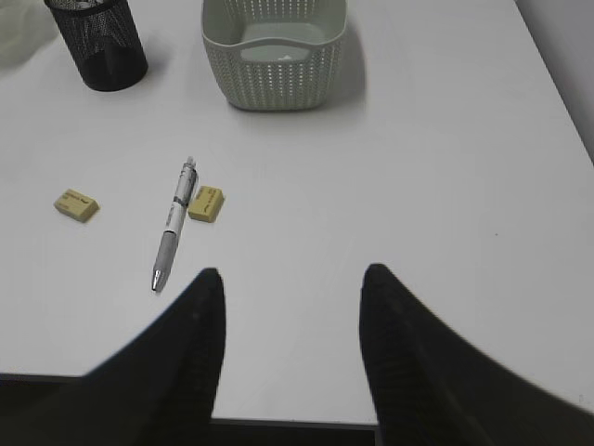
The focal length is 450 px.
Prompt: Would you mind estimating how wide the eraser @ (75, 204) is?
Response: 2.2cm

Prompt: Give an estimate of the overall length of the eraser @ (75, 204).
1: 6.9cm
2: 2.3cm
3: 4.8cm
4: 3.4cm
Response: 4

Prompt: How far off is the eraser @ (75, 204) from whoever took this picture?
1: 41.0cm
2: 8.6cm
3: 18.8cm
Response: 1

